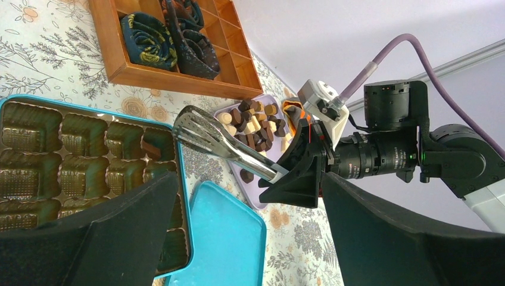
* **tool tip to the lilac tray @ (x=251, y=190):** 38.2 centimetres
